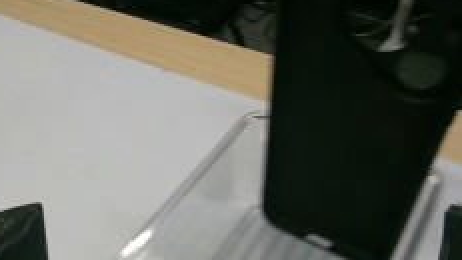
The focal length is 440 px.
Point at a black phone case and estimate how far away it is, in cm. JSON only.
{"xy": [361, 117], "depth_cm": 19.2}
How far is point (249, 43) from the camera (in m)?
1.65
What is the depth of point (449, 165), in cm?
29.1
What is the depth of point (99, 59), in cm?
41.9
